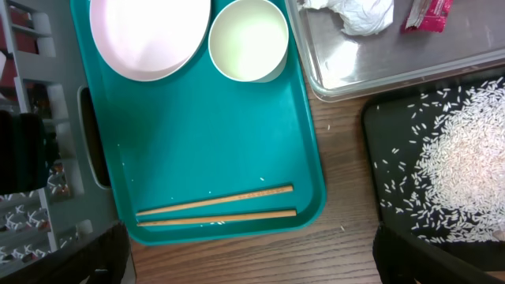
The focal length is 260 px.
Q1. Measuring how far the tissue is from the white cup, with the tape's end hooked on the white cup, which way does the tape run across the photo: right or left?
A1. right

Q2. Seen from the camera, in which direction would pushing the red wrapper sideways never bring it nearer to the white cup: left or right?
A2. right

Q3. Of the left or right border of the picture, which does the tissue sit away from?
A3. left

